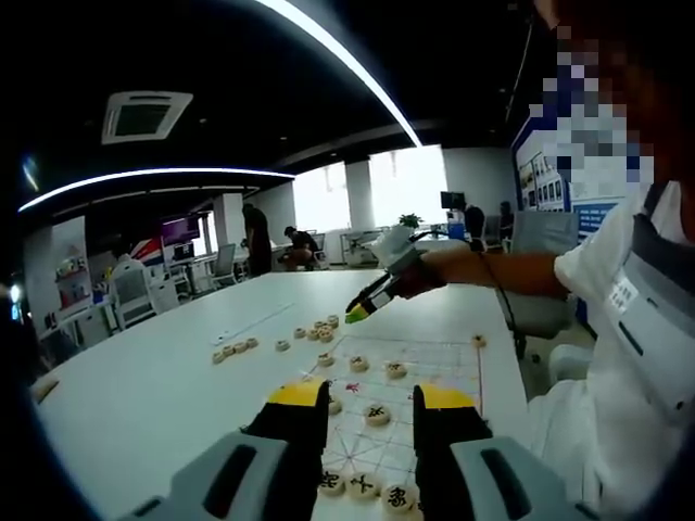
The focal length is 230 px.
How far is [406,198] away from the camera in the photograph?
4.515 meters

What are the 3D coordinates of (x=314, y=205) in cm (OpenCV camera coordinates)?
(-126.6, -188.4, 541.6)

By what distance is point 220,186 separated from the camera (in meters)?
4.693

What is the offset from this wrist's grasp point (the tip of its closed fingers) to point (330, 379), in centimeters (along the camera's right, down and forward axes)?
(-4.8, 9.3, 18.7)

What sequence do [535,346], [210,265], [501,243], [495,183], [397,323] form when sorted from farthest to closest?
[210,265] → [495,183] → [501,243] → [535,346] → [397,323]

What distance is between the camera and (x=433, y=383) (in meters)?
0.276

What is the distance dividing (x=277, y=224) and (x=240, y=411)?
20.639 ft

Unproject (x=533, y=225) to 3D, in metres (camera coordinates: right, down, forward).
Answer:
(1.044, -0.347, 1.111)

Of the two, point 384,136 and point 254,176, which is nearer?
point 384,136

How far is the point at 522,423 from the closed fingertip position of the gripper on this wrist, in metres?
0.207

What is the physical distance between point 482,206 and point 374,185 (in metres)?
2.354

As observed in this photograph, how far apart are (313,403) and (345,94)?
11.446 ft

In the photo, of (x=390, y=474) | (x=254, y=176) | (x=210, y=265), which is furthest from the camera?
(x=254, y=176)

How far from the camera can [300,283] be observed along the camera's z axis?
0.944m

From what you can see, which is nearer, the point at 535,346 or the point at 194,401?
the point at 194,401

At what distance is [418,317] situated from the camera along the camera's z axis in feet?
1.613

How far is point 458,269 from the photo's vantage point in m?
0.393

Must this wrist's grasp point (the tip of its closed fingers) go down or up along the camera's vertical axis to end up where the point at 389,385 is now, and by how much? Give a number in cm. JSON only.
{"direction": "down", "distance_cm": 9.1}

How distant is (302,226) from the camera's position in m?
5.647

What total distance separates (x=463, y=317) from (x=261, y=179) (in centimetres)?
633.2

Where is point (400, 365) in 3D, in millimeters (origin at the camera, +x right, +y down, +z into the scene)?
(50, 120, 311)

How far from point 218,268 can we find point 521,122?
4.888 m

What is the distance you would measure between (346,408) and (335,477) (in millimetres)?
105

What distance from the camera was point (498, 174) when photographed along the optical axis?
3689 millimetres

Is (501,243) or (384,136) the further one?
(384,136)

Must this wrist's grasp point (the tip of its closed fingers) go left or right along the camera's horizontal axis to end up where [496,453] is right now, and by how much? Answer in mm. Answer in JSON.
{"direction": "right", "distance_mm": 43}

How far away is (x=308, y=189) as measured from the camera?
5.386 meters
